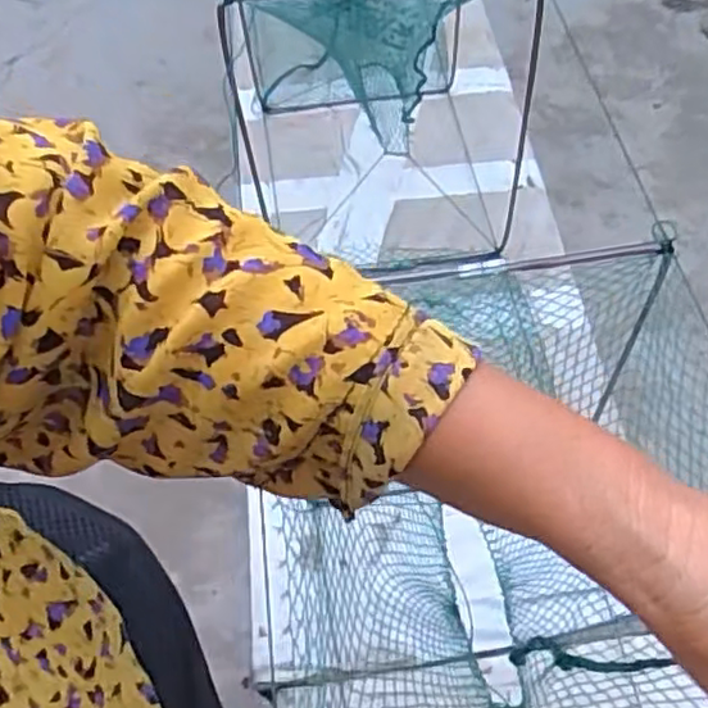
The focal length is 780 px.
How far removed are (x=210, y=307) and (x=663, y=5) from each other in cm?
225.7

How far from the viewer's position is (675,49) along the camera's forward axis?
1.944m

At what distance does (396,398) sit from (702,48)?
6.932 ft

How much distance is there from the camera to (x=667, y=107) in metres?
1.861

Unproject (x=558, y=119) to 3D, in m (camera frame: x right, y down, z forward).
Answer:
(0.490, -0.559, 1.844)

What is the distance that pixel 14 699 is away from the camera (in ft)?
0.841

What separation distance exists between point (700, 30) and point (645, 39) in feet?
0.537

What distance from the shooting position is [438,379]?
22.2 cm

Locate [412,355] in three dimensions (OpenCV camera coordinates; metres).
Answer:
(0.017, 0.001, 0.224)

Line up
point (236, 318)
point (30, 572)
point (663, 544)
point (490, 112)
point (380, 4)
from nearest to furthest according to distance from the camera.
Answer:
point (663, 544), point (236, 318), point (30, 572), point (490, 112), point (380, 4)

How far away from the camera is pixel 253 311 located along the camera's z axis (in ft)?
0.746

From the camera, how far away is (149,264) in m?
0.227

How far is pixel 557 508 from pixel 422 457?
0.134ft

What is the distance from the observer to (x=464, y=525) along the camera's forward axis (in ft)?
1.894

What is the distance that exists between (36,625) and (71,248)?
15.9cm

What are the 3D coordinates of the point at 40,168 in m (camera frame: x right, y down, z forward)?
(-0.085, -0.050, 0.219)

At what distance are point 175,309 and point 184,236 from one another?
0.071 ft

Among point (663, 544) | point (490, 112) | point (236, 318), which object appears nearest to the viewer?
point (663, 544)

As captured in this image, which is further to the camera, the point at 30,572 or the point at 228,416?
the point at 30,572

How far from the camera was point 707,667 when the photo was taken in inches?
8.09

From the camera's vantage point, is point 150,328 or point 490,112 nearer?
point 150,328

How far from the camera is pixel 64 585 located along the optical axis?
31.5 cm

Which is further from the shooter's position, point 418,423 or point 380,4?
point 380,4
